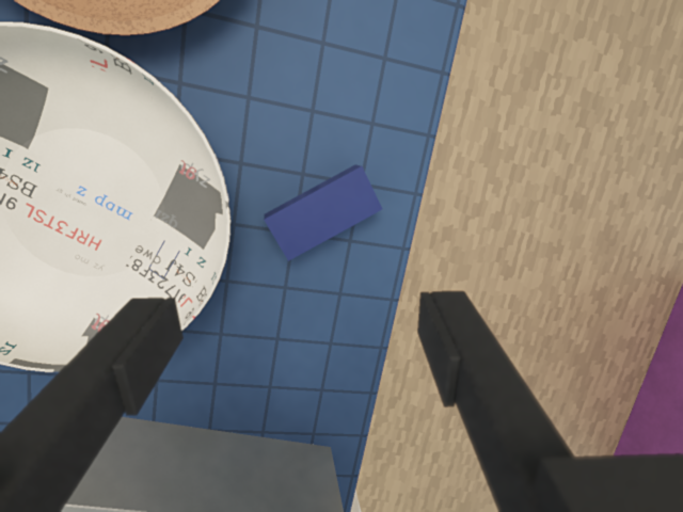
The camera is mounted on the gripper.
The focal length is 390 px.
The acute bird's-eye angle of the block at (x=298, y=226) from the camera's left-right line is 27 deg.
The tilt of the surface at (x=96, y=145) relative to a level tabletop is 0 deg.
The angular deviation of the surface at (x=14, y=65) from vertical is 52 deg.
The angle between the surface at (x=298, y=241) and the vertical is 90 deg.
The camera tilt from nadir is 18 deg.
